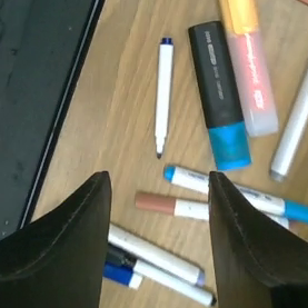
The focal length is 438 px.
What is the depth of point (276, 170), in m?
0.320
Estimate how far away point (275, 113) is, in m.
0.311
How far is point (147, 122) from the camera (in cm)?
32.5
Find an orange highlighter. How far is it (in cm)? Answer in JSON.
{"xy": [246, 68], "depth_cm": 30.4}
